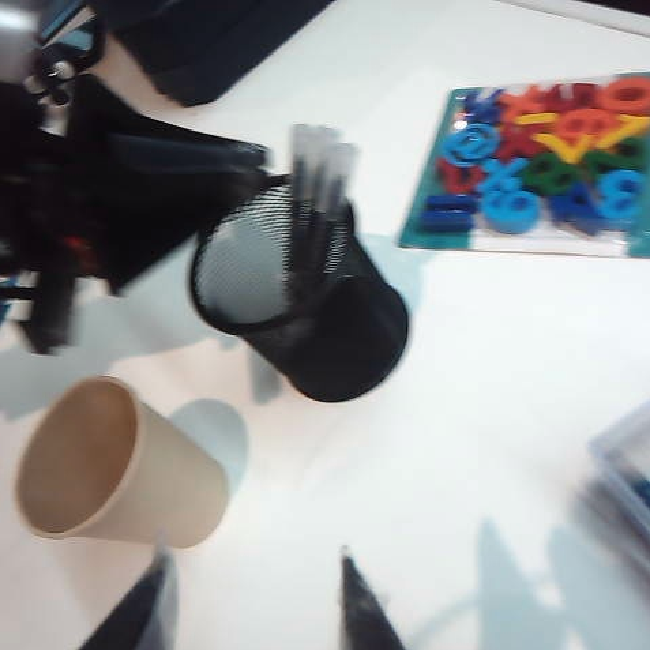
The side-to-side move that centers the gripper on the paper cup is 106 millimeters to the left.
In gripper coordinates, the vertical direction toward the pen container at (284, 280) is down.
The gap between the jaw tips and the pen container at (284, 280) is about 269 millimeters.
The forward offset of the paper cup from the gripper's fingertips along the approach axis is 184 millimeters.
